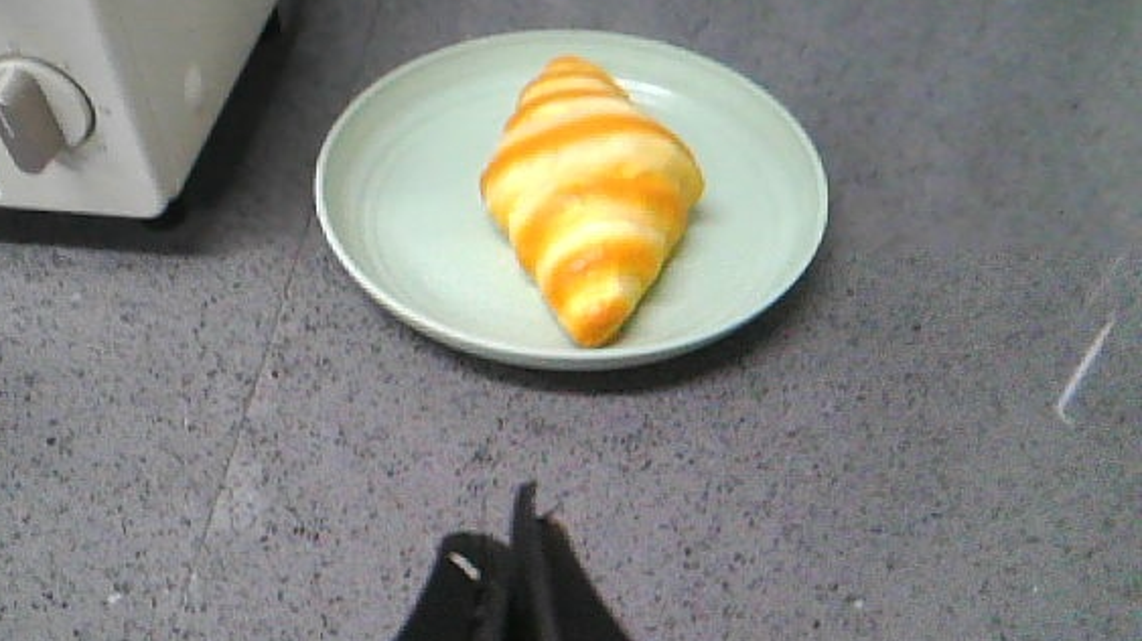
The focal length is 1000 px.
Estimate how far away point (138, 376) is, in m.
0.356
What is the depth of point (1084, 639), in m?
0.288
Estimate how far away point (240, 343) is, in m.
0.366
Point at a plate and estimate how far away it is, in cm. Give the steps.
Location: (404, 220)
Edge pixels: (317, 200), (826, 200)
Size in the image = 826 - 317 = 509 px
Physical size ≈ 19.1 cm
Depth = focal length · physical size / size in the image = 1000 · 19.1 / 509 = 37.5 cm
